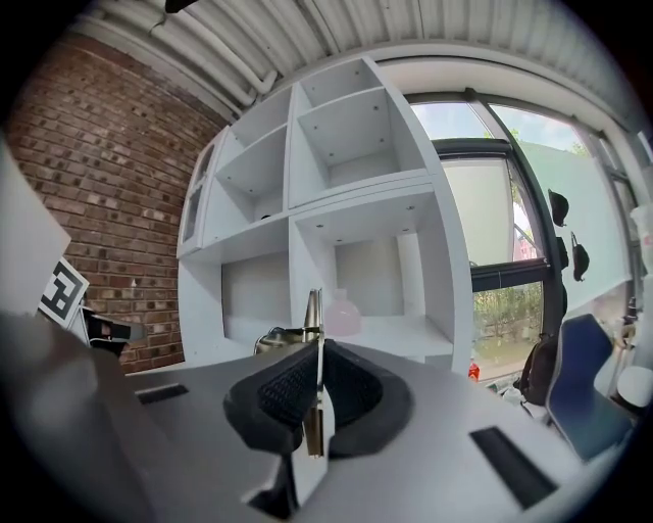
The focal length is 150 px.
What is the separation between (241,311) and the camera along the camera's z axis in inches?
29.85

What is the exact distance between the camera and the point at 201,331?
24.29 inches

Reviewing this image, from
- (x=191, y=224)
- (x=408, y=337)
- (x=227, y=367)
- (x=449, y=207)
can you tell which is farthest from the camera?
(x=191, y=224)

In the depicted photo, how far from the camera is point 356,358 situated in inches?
3.08

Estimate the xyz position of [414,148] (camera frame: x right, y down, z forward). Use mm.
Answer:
(167, -217, 224)

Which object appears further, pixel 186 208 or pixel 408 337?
pixel 186 208

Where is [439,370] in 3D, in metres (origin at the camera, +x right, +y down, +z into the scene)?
(0.056, 0.052, 0.057)

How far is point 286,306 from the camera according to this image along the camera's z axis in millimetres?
651

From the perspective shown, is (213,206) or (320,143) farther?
(213,206)

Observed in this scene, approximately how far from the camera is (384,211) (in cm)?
26.6

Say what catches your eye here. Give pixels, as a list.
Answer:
- white corrugated ceiling (337, 36)

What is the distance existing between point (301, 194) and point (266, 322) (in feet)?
1.98

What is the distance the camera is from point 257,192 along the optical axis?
0.67 meters

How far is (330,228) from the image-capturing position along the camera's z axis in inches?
13.23

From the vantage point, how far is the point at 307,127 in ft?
1.20

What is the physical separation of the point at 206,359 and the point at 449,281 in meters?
0.96

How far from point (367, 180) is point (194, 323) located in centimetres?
90.3

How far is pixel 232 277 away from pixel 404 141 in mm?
961
